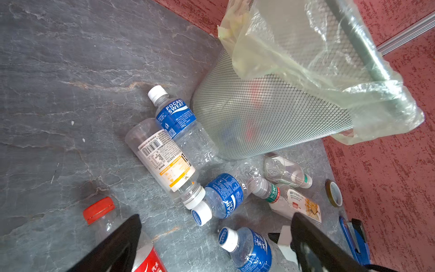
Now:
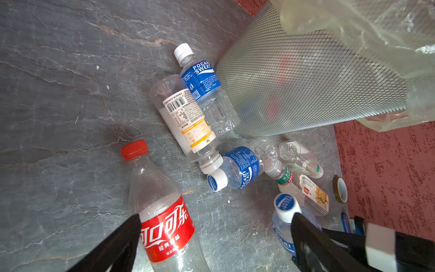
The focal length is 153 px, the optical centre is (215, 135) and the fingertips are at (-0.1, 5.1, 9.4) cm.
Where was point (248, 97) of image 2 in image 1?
[226, 124]
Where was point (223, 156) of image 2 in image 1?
[205, 188]
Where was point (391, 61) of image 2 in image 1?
[329, 97]
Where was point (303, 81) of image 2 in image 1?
[275, 104]
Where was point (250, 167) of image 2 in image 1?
[233, 194]
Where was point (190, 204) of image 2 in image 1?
[177, 242]
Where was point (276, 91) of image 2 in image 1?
[252, 115]
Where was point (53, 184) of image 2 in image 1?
[29, 252]
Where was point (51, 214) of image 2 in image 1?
out of view
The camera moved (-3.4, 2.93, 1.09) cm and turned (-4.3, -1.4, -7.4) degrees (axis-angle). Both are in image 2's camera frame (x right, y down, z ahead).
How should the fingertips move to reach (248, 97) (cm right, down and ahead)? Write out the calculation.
In image 1: (226, 124)
Lens distortion: small, but non-square pixels can throw off triangulation
Estimated depth ≈ 27.6 cm
Right of the camera ≈ 5.9 cm
Down from the camera ≈ -6.3 cm
Offset = (right, down, depth) - fingertips = (5.9, -6.3, 27.6) - (-0.1, 5.1, 9.4) = (6.0, -11.4, 18.2) cm
If I closed now, would that point be between the fingertips? no
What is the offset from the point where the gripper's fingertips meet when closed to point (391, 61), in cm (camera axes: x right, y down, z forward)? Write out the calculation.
In image 1: (329, 97)
Lens distortion: small
Corrected for the turn = (329, 97) rotated by (4.3, 1.4, 7.4) degrees = (342, 100)
Parallax in x = 342 - 391 = -49 px
Pixels from centre = 342 - 215 = 127 px
Depth = (focal length · move right - pixels from centre · move ahead) / parallax = (153 · (-3.4) - 127 · 1.09) / (-49) = (-520.2 - 138.43) / (-49) = -658.63 / (-49) = 13.4 cm
Right of the camera ≈ 15.4 cm
Down from the camera ≈ -6.1 cm
Offset = (right, down, depth) - fingertips = (15.4, -6.1, 13.4) - (-0.1, 5.1, 9.4) = (15.5, -11.2, 4.0) cm
If I closed now, would that point be between the fingertips? no
